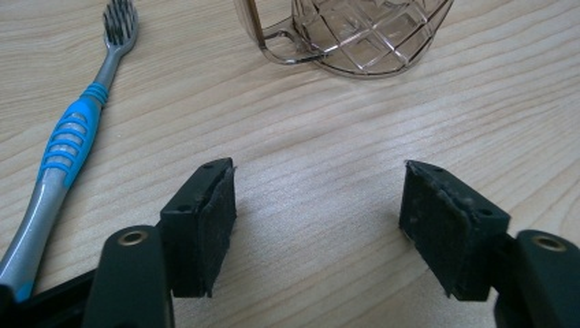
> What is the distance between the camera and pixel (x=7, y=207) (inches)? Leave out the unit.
4.2
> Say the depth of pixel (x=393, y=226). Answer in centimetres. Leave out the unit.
10.6
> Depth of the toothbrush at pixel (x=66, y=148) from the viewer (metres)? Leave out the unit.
0.108
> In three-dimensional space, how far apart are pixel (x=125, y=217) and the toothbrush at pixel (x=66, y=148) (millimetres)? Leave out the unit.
34
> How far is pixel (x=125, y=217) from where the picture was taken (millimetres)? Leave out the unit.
106
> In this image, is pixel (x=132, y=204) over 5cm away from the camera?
Yep.
